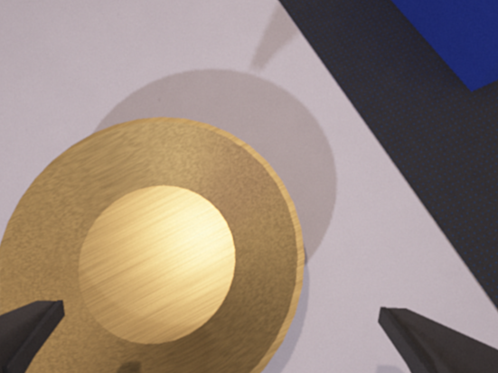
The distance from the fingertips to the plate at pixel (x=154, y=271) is 3.0 inches.
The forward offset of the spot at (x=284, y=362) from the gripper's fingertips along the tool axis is 1.5 inches.
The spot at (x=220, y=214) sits 3.2 inches from the gripper's fingertips.
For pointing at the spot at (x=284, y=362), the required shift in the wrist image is down.
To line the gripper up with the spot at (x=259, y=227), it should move 0.7 inches to the right and 0.2 inches up.
